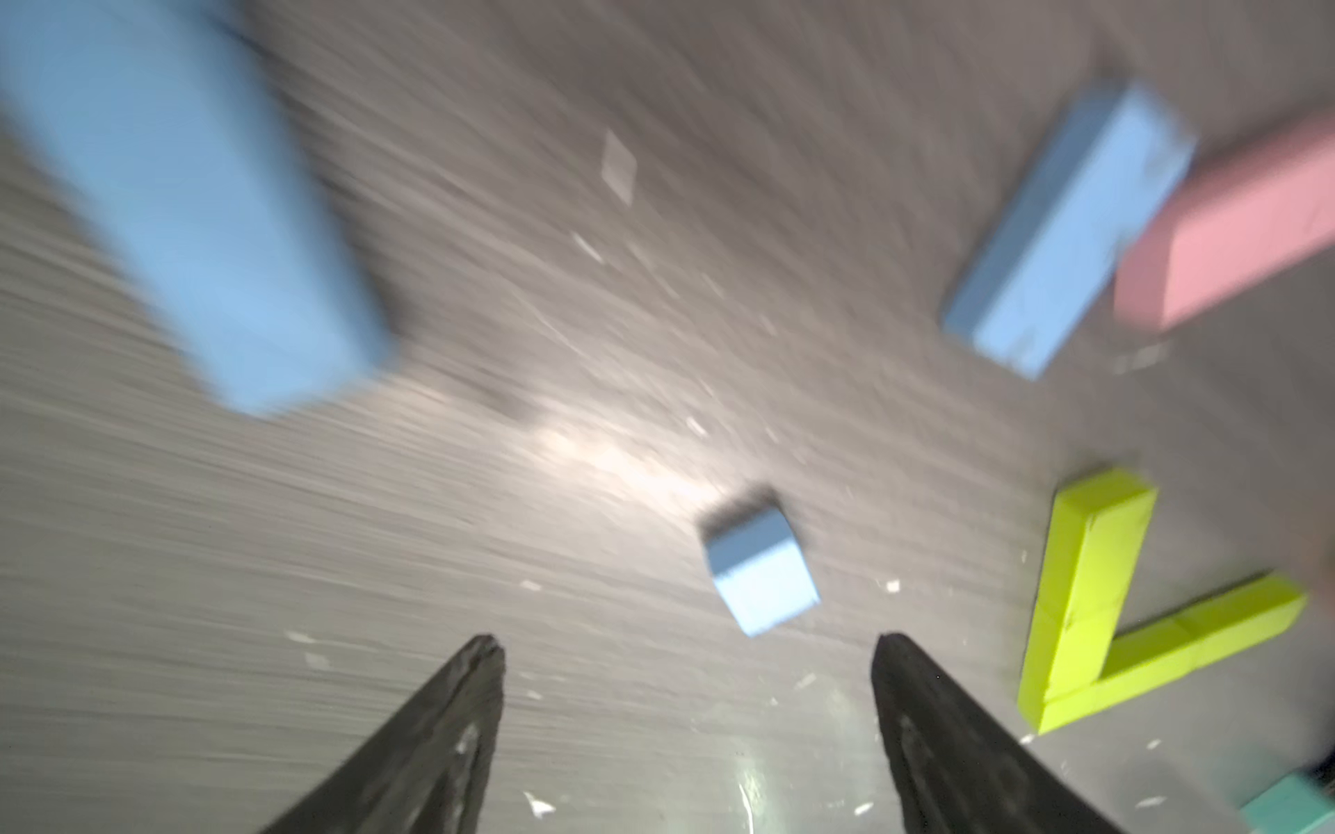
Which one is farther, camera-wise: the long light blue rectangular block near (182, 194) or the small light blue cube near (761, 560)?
small light blue cube

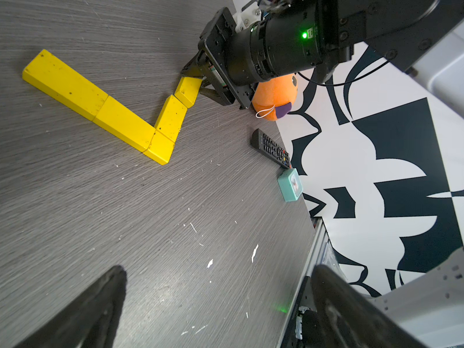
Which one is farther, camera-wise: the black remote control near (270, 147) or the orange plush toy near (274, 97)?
black remote control

